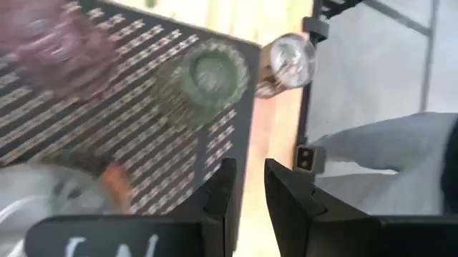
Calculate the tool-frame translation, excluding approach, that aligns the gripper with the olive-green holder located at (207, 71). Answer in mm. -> Left by 24mm / up by 41mm
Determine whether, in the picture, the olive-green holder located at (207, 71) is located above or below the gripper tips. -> Above
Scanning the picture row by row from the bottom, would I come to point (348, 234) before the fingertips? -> Yes
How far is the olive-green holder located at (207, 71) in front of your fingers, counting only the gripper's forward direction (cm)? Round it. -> 5cm
